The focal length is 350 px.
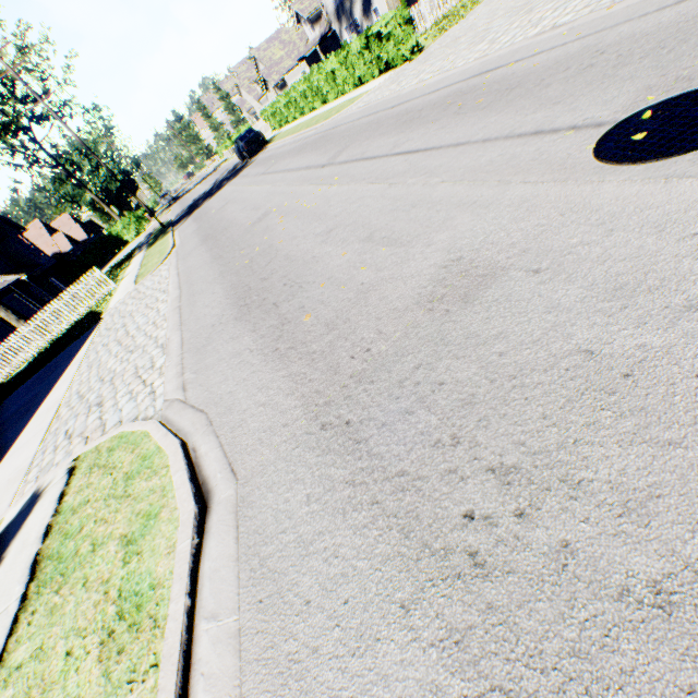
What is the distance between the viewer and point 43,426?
7.54 meters

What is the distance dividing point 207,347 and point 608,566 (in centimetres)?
517

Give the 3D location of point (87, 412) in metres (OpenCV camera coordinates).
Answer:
(-4.70, 1.15, 6.27)

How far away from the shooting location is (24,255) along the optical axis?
32531mm

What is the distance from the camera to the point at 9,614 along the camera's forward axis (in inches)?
130

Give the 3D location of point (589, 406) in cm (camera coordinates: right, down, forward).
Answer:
(127, 30, 184)

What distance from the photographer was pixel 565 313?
7.57ft

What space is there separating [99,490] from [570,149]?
20.7 ft

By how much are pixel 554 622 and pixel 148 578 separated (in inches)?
107

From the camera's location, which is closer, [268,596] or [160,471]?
[268,596]

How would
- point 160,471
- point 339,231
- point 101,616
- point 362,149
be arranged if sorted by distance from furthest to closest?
point 362,149 → point 339,231 → point 160,471 → point 101,616

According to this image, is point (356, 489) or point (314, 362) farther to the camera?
point (314, 362)

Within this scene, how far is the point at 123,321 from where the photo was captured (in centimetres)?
1028

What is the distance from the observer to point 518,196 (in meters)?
3.53

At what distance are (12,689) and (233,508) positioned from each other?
81.3 inches

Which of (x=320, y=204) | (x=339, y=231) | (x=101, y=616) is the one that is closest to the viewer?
(x=101, y=616)

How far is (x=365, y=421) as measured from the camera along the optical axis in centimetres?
262

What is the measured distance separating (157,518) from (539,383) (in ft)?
10.6

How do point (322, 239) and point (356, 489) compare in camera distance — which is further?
point (322, 239)

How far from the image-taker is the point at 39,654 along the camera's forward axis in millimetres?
2709

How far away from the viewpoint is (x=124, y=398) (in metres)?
5.77

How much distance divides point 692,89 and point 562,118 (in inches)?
46.7

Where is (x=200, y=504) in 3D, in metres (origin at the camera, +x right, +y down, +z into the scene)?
(-1.26, 1.31, 2.95)
